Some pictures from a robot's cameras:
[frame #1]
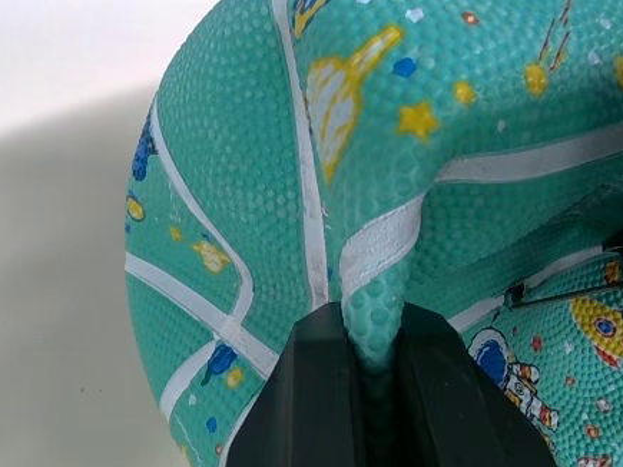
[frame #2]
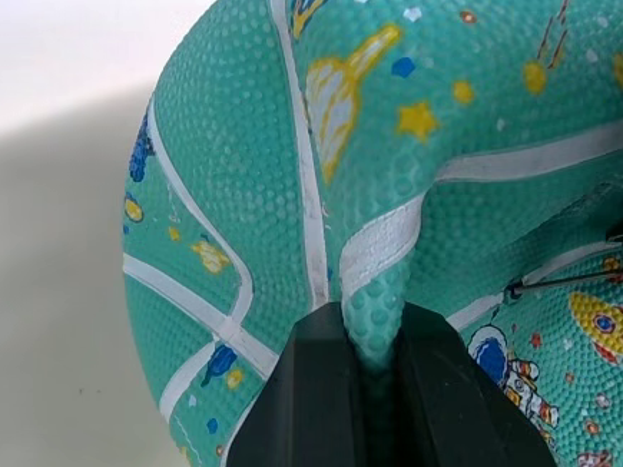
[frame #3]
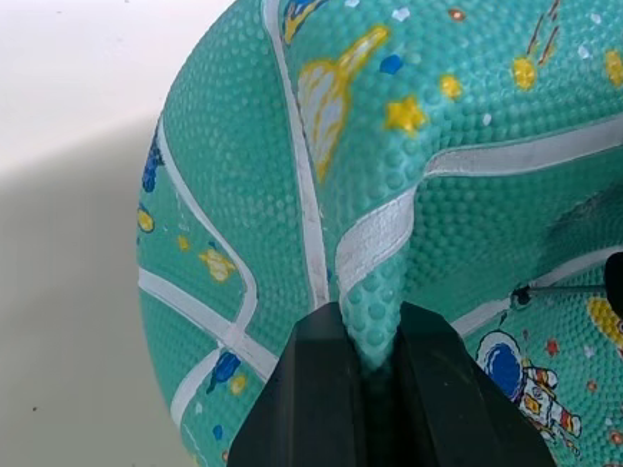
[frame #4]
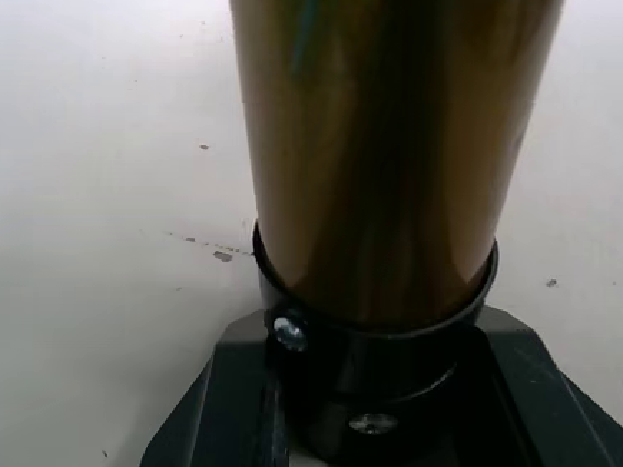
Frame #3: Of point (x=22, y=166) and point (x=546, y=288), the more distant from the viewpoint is point (x=22, y=166).
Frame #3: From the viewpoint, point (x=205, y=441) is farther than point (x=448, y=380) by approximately 61 millimeters.
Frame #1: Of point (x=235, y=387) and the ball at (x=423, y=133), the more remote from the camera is point (x=235, y=387).
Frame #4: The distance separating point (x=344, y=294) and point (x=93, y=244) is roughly 75 millimeters.
